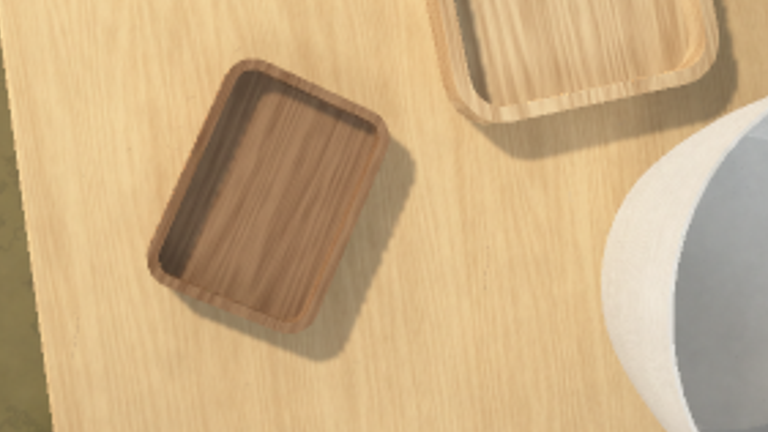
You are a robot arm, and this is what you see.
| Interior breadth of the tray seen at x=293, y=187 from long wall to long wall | 7.3 centimeters |
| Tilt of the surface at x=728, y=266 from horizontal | 0° |
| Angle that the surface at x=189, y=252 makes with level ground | 0° |
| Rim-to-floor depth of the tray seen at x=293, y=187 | 1.0 centimeters |
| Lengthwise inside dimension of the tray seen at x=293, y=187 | 10.2 centimeters |
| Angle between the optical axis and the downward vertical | 16° |
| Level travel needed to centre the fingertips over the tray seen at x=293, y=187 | 2.9 centimeters |
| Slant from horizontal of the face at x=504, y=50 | 0° |
